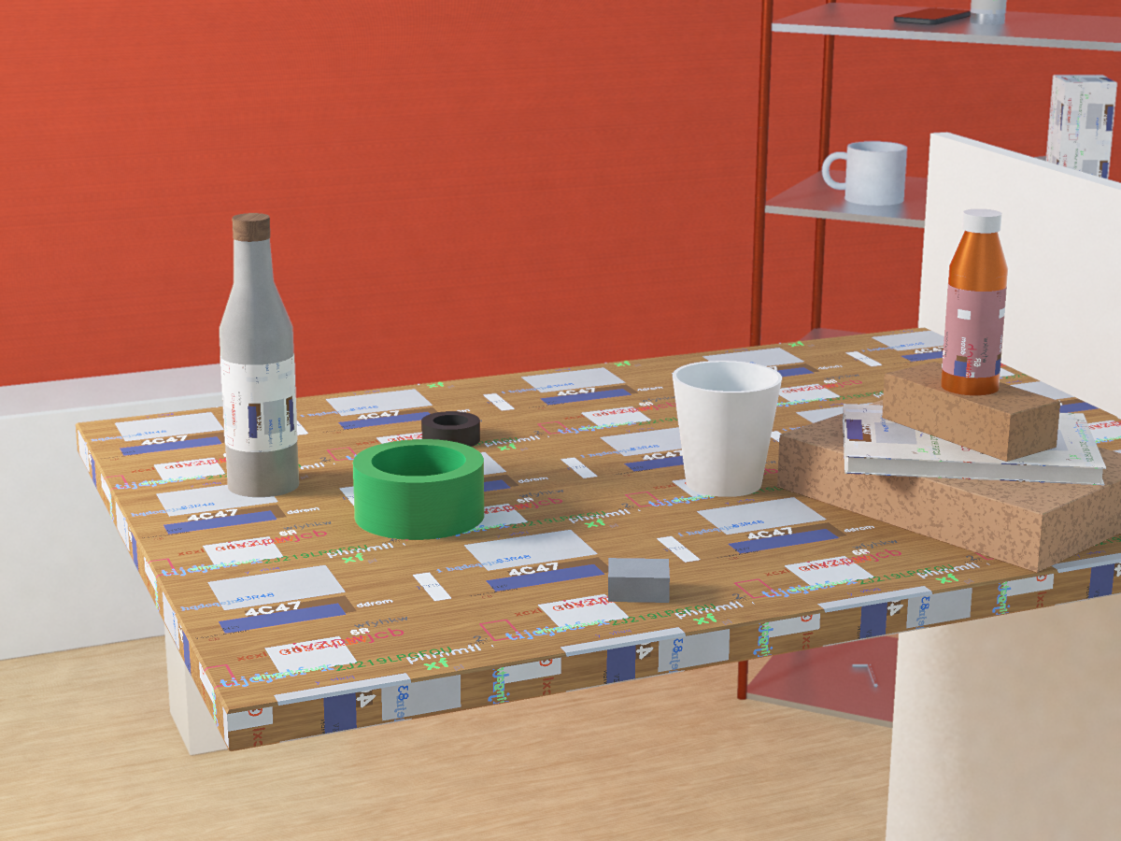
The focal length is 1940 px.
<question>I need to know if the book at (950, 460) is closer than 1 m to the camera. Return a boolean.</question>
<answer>False</answer>
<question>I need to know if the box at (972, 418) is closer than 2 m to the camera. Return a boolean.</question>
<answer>True</answer>
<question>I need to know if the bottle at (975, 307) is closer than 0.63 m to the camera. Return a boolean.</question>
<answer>False</answer>
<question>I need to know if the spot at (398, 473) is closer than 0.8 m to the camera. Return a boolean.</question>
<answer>False</answer>
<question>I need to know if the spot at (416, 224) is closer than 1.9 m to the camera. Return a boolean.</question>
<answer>False</answer>
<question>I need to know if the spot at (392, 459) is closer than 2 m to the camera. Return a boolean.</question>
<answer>True</answer>
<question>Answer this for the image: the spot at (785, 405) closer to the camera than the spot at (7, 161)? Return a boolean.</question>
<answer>True</answer>
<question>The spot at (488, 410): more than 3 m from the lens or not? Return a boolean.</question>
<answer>False</answer>
